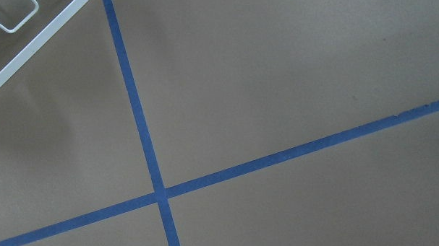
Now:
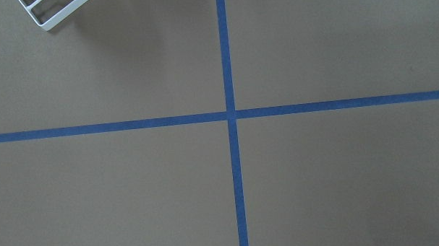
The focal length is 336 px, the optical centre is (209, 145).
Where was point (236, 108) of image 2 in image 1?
[166, 186]
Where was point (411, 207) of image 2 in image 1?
out of view
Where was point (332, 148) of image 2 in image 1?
[289, 210]
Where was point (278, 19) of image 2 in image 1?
[193, 79]
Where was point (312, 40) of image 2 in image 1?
[236, 92]
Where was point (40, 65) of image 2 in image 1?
out of view
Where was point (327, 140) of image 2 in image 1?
[280, 201]
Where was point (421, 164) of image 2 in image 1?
[400, 205]
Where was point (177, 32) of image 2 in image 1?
[85, 115]
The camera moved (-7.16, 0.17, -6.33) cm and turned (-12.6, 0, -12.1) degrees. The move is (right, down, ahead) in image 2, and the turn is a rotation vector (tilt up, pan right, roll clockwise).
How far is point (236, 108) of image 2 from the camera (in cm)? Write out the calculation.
In image 1: (166, 186)
Lens distortion: small
Without the rotation = (166, 186) rotated by (12.6, 0, 12.1) degrees = (166, 102)
Disparity in x = 166 - 236 = -70 px
Pixels from centre = 166 - 209 = -43 px
Depth = (focal length * move right - pixels from centre * move ahead) / disparity = (336 * (-7.16) - (-43) * (-6.33)) / (-70) = (-2405.76 - 272.19) / (-70) = -2677.95 / (-70) = 38.3 cm
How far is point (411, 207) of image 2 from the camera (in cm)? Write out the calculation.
In image 1: out of view, so can't triangulate
Estimated depth ≈ 36.8 cm
